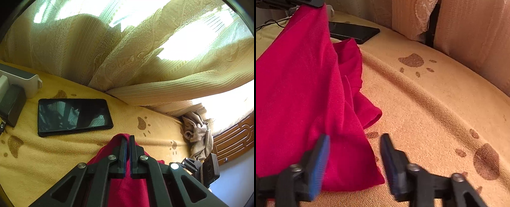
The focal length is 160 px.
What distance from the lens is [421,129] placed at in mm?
162

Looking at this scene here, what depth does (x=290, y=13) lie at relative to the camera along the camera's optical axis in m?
0.400

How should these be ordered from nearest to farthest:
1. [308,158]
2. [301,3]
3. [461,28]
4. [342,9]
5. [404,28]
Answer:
[308,158] < [301,3] < [461,28] < [404,28] < [342,9]

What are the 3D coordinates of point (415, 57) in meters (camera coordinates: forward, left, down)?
(0.252, -0.057, -0.076)

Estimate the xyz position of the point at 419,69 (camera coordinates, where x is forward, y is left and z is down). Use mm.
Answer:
(231, -57, -51)

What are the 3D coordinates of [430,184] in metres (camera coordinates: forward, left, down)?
(0.068, -0.025, 0.039)

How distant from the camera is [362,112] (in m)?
0.157

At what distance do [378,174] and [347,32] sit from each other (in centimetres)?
28.8

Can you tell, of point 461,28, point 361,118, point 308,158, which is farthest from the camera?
point 461,28

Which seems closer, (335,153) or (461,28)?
(335,153)

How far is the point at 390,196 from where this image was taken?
0.116 meters

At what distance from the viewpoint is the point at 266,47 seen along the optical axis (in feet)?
0.971

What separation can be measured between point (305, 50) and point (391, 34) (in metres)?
0.201

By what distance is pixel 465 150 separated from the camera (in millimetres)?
145

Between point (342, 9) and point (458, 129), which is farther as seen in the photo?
point (342, 9)

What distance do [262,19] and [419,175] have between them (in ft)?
4.264

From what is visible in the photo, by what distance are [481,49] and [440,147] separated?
17.5 cm

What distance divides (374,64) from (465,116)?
14.6cm

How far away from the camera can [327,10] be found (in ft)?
1.189

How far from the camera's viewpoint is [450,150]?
0.478ft

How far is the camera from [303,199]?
0.190ft

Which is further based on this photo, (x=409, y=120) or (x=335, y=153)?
(x=409, y=120)
